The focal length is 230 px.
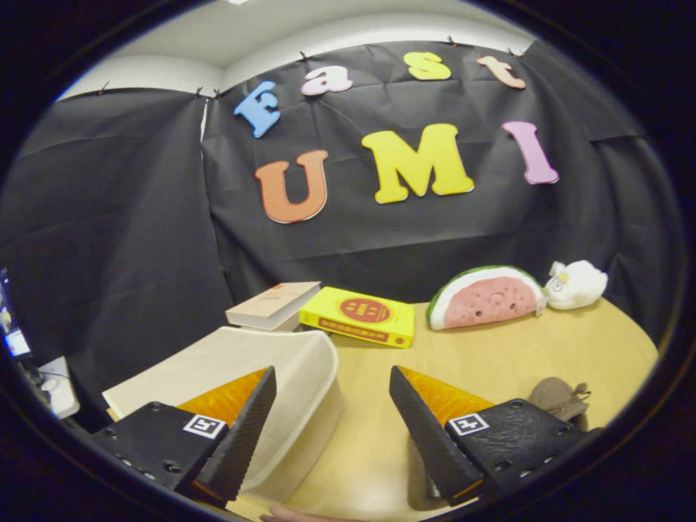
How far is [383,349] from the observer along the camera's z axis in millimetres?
477

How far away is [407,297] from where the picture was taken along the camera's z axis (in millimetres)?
835

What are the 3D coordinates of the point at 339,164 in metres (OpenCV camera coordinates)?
(-0.030, -0.431, 0.835)

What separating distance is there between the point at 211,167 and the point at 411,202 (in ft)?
3.412

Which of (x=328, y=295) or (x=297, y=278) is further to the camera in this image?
(x=297, y=278)

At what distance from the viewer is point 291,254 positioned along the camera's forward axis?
0.933 m

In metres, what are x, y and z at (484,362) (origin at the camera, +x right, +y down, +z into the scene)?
(0.267, 0.222, 0.353)

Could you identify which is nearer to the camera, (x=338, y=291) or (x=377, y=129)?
(x=338, y=291)

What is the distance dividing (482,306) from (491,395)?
258mm

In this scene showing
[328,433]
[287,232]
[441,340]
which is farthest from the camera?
[287,232]

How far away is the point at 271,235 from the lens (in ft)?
3.115

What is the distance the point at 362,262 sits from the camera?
0.858 m

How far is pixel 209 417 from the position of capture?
0.204ft

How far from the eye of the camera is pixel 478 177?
0.691m

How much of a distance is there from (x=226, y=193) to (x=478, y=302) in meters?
1.145

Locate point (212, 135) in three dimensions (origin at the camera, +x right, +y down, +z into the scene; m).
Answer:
(-0.780, -0.849, 0.987)

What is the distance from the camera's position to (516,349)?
35.2 centimetres

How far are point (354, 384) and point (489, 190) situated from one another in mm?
800

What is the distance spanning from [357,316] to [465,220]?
54.5 cm

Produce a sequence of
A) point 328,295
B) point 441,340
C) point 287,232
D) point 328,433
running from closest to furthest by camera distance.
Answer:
1. point 328,433
2. point 441,340
3. point 328,295
4. point 287,232

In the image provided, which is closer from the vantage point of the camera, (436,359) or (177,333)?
(436,359)

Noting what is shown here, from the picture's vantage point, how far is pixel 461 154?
69.1cm

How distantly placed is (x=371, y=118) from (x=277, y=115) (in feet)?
1.602
